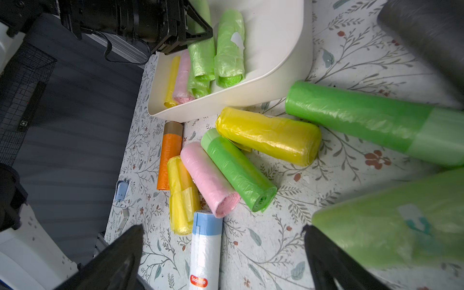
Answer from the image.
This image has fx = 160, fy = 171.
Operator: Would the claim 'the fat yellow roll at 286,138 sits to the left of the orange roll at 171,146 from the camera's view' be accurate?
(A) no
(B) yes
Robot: (A)
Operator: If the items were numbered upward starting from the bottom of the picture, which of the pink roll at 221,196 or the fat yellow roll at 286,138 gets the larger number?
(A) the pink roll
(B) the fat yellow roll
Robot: (B)
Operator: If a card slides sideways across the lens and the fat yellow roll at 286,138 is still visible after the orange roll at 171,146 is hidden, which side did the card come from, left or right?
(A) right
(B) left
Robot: (B)
